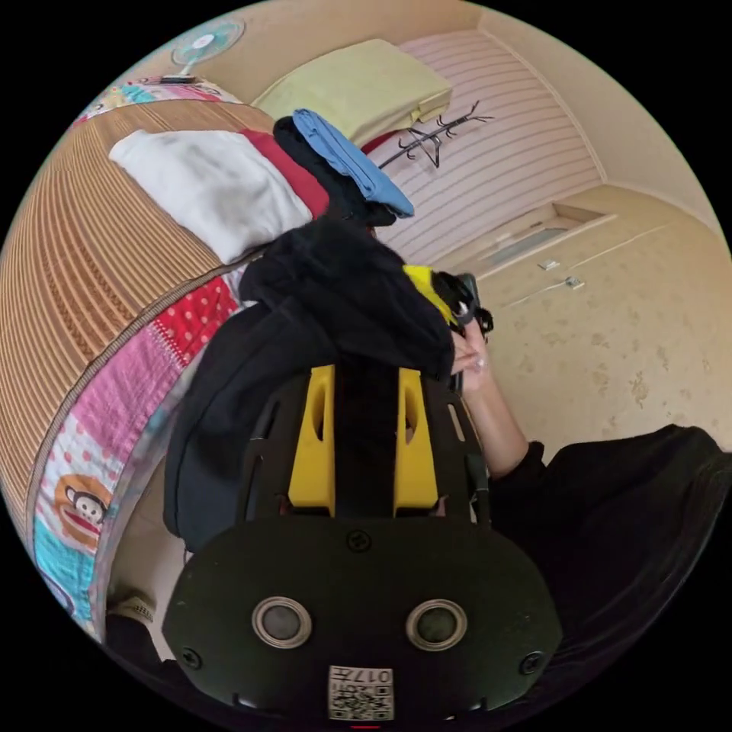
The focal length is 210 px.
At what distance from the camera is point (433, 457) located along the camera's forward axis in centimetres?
7.4

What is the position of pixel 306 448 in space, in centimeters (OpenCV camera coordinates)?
(-2.4, 2.8, 7.6)

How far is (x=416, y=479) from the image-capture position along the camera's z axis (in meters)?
0.068

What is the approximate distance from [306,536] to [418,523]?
3.0 cm

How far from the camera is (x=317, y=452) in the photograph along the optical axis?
75 mm

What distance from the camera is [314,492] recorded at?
6.3 cm

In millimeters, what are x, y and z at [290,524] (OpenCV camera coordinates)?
(-22, 41, 48)

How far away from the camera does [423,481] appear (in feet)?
0.220

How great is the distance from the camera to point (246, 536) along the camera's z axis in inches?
1.69

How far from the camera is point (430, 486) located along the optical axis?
0.065 metres

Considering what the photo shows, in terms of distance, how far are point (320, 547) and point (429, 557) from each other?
0.028m

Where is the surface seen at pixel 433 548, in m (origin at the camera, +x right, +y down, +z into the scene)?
(0.016, 0.045, 0.043)

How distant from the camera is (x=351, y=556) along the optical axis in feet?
0.138

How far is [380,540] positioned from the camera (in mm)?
46
